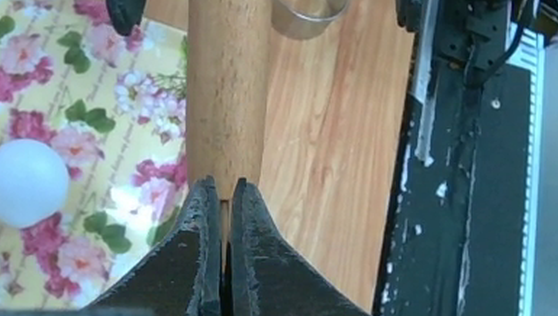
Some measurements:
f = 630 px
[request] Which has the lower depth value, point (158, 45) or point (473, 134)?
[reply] The closer one is point (158, 45).
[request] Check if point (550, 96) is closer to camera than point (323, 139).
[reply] no
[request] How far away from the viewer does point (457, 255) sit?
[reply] It's about 527mm away.
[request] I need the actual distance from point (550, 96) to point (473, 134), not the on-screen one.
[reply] Approximately 105mm.
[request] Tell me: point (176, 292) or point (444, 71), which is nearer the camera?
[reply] Point (176, 292), I think.
